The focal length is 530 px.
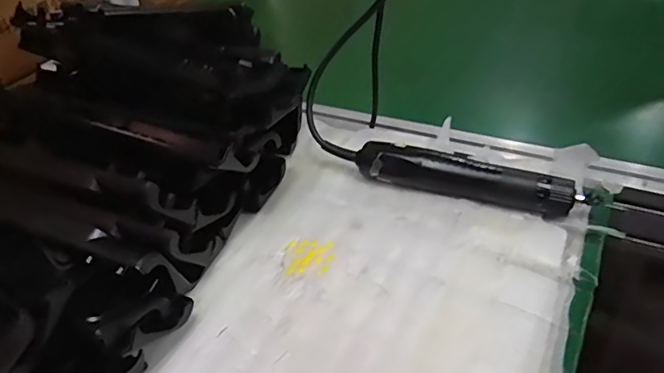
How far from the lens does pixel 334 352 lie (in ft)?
1.26

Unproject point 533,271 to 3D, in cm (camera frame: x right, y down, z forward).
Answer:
(16.4, 6.9, 42.9)

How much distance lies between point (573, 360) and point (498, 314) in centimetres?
5.9

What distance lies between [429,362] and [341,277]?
0.10m

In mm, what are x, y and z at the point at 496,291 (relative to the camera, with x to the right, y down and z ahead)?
(130, 82, 415)

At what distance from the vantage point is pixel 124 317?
0.37 meters

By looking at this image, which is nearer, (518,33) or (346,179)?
(346,179)

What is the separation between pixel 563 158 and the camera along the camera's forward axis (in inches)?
20.71

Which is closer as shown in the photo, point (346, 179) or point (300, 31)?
point (346, 179)

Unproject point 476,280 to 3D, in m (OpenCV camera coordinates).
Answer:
(0.116, 0.076, 0.423)

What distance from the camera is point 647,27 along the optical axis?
103.8 centimetres

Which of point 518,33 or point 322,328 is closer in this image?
point 322,328

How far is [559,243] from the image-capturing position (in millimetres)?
448

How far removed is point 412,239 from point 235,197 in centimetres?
16.5

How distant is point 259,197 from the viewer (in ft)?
1.67

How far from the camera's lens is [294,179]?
1.805 ft

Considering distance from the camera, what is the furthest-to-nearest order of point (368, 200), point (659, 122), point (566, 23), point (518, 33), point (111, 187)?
point (518, 33) → point (566, 23) → point (659, 122) → point (368, 200) → point (111, 187)

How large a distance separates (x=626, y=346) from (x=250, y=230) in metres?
0.81

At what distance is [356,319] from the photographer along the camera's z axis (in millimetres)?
405

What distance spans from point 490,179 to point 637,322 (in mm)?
686

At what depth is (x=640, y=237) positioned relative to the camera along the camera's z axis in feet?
1.72

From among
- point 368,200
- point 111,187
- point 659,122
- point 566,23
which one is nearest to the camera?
point 111,187

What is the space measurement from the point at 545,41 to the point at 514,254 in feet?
3.21
